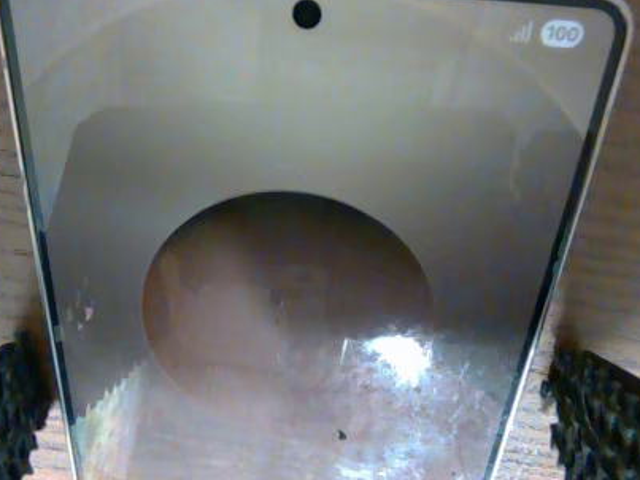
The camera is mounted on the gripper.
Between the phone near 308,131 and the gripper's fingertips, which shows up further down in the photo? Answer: The gripper's fingertips.
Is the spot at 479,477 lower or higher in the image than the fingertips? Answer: Lower.
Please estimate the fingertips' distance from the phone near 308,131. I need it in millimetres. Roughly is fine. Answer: 49 millimetres.
